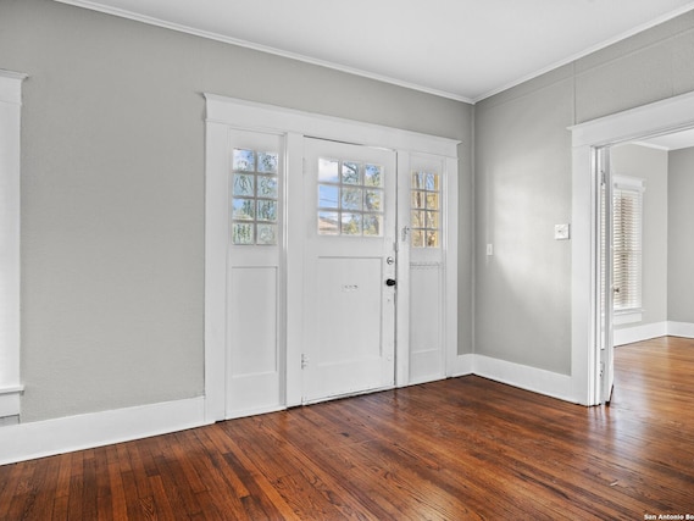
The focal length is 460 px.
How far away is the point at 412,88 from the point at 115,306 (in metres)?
3.01

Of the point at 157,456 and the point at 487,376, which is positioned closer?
the point at 157,456

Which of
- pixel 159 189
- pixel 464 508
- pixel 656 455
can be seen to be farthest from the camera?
pixel 159 189

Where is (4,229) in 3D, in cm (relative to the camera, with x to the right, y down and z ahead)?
(-193, -17, 266)

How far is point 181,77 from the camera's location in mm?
3169

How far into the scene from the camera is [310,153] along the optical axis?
3.65 m

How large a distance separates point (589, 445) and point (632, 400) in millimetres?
1194

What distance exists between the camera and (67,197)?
2.82 m

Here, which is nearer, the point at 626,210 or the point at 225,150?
the point at 225,150

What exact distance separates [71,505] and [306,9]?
3011 mm

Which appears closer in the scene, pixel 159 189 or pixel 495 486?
pixel 495 486

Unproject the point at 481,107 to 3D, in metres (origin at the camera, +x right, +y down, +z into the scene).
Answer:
(1.32, -1.49, 4.50)

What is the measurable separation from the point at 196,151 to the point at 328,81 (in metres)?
1.24

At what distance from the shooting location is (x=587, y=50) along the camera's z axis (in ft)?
11.4

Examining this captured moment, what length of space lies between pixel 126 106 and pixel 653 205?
268 inches

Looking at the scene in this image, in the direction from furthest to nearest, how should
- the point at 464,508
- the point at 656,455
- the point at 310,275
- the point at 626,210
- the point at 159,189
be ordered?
the point at 626,210, the point at 310,275, the point at 159,189, the point at 656,455, the point at 464,508

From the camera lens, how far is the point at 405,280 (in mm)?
4101

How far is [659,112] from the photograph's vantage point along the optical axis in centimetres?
304

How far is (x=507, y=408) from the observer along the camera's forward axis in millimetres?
3518

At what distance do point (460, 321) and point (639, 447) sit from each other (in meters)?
1.95

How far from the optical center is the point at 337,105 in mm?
3773

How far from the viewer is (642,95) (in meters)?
3.17

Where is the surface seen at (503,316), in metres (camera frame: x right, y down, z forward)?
(1.46, 0.52, 4.28)
